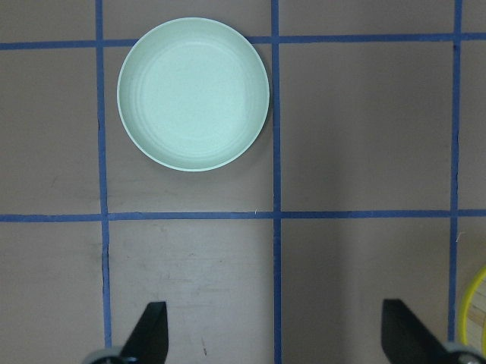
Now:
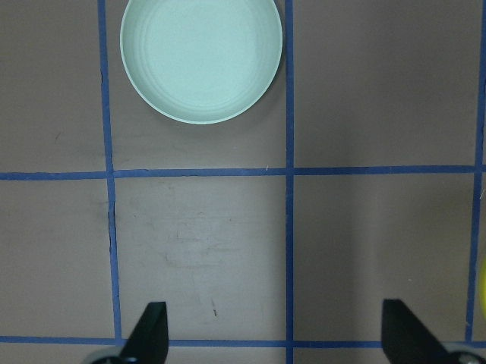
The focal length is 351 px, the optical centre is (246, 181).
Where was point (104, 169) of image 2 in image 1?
[99, 212]
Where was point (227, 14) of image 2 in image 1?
[218, 68]
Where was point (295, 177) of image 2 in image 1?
[282, 220]
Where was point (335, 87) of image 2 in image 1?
[319, 137]
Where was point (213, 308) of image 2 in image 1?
[203, 347]
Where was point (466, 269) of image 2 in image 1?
[445, 309]
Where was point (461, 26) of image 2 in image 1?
[435, 82]
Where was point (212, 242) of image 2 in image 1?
[202, 282]
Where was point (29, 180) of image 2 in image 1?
[26, 222]
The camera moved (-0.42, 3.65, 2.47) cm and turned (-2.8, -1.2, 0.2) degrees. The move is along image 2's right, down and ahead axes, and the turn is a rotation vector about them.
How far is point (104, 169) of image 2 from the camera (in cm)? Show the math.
Same point in image 1: (99, 212)
Lens distortion: small
Without the rotation = (99, 212) rotated by (2.8, 1.2, -0.2) degrees = (108, 195)
Parallax in y = 195 - 169 = 26 px
Pixels from centre = 195 - 181 = 14 px
Depth = (focal length · move down - pixels from centre · move ahead) / parallax = (351 · 3.65 - 14 · 2.47) / 26 = (1281.15 - 34.58) / 26 = 1246.57 / 26 = 47.9 cm
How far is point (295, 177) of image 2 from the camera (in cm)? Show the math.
Same point in image 1: (282, 220)
Lens distortion: small
Without the rotation = (282, 220) rotated by (2.8, 1.2, -0.2) degrees = (289, 203)
Parallax in y = 203 - 177 = 26 px
Pixels from centre = 203 - 181 = 22 px
Depth = (focal length · move down - pixels from centre · move ahead) / parallax = (351 · 3.65 - 22 · 2.47) / 26 = (1281.15 - 54.34) / 26 = 1226.81 / 26 = 47.2 cm
